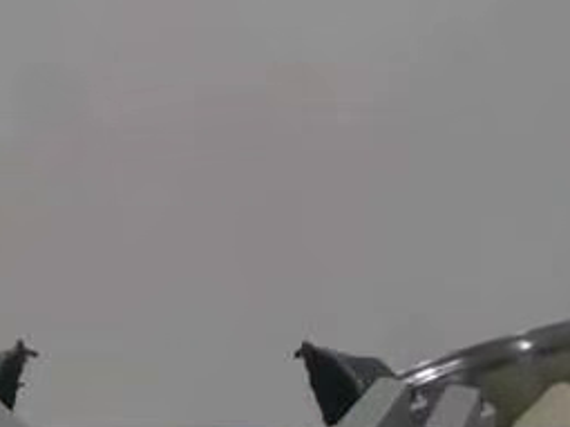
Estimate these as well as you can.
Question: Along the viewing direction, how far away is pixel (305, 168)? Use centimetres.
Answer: 67.2

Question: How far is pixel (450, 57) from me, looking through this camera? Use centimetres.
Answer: 71.4

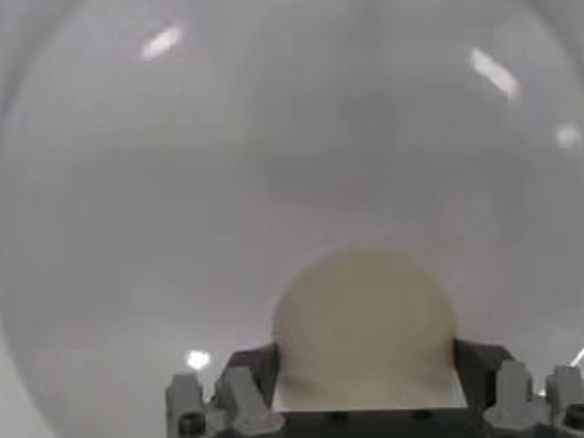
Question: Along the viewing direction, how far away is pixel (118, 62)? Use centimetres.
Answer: 30.4

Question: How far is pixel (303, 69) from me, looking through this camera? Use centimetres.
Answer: 31.4

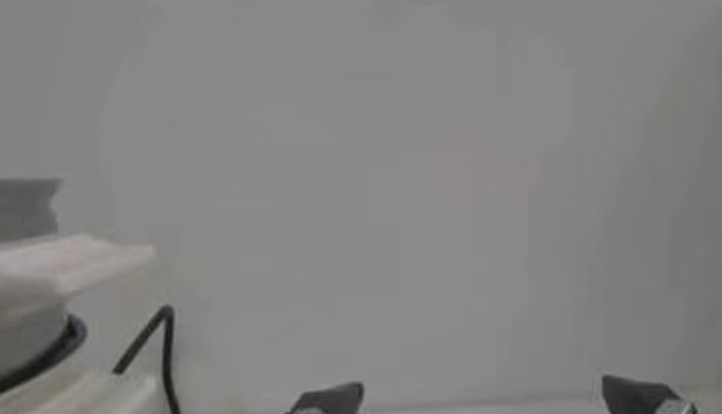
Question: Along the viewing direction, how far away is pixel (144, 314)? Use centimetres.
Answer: 58.1

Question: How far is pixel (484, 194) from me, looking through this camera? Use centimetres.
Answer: 56.3

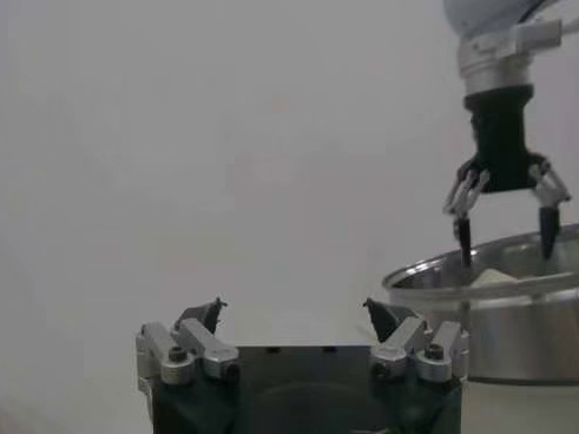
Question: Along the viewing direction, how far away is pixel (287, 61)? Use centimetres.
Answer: 64.0

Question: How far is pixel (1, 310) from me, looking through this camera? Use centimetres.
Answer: 59.7

